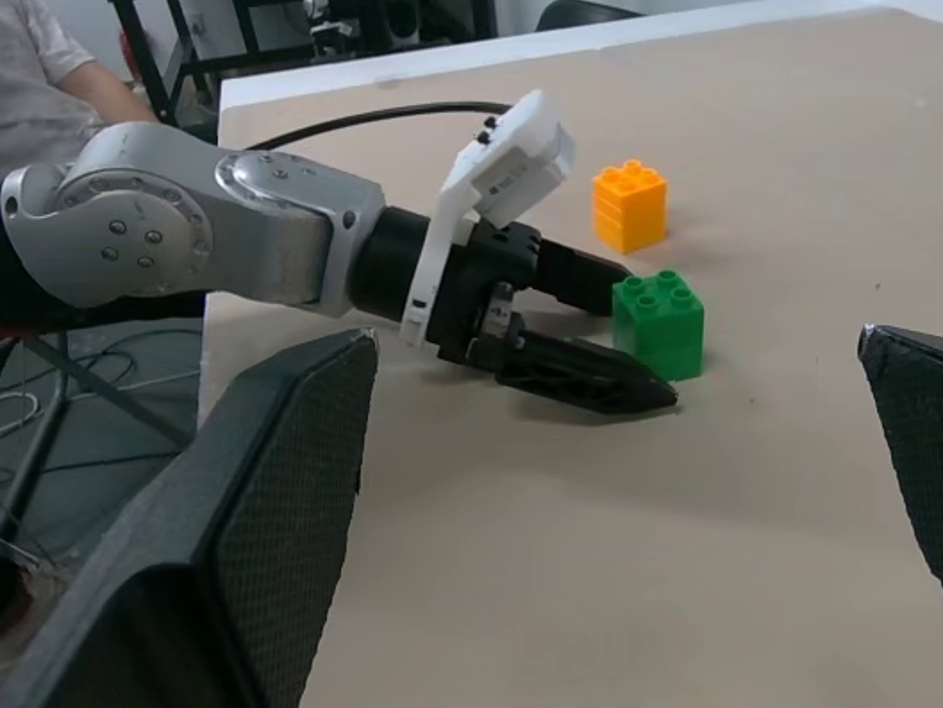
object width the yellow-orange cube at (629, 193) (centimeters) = 4
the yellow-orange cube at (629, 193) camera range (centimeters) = 37
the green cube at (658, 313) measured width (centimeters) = 4
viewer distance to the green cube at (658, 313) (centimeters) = 28
